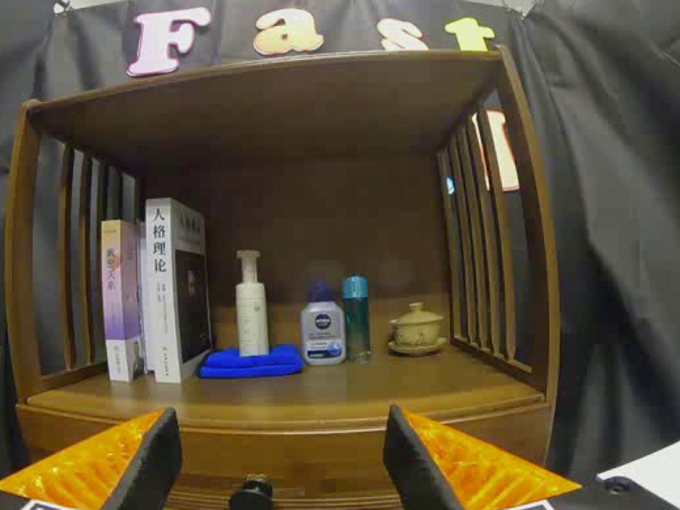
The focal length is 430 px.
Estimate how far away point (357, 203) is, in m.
0.738
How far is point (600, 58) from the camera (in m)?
1.101
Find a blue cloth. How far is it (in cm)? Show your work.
Position in the image: (275, 364)
Edges: (203, 367), (300, 358)
Size in the image = √((300 − 203)² + (367 − 358)²) = 97 px
Real size ≈ 13.0 cm
Distance = focal length × real size / size in the image = 430 × 13.0 / 97 = 57.6 cm
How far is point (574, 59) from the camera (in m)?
1.261
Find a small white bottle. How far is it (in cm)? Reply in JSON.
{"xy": [251, 292], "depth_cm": 62.1}
